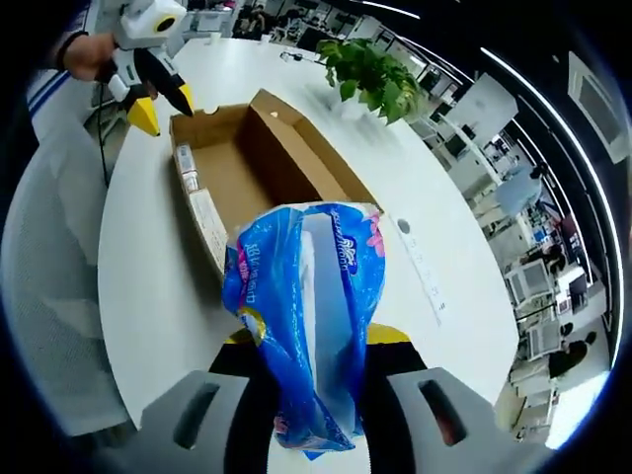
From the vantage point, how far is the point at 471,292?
0.46 meters

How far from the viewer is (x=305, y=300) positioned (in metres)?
0.07

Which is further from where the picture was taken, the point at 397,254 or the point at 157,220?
the point at 397,254

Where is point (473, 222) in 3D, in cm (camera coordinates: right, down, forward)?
(65.3, -4.4, 68.9)

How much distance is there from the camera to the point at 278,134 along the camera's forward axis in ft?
1.05

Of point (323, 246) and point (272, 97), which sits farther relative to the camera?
point (272, 97)

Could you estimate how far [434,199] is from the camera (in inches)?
23.66

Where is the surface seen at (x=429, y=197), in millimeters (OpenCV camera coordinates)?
(356, -112, 588)

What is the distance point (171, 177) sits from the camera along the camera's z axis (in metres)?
0.28

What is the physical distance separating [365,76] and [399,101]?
0.414 feet

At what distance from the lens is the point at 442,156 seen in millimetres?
3236

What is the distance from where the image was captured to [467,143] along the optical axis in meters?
2.24

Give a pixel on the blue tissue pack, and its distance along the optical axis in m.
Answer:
(307,316), 0.071 m

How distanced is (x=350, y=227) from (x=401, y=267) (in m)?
0.34

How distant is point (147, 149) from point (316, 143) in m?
0.36

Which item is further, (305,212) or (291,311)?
(305,212)

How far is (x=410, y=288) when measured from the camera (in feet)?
1.22

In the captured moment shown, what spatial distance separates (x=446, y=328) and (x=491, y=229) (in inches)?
103.43
